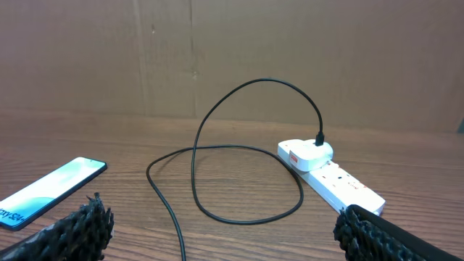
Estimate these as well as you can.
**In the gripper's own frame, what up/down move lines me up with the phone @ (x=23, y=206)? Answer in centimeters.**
Down 17.0 cm

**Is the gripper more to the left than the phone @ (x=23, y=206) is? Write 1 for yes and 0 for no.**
0

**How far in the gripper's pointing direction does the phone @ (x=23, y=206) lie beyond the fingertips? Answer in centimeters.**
Approximately 18.5 cm

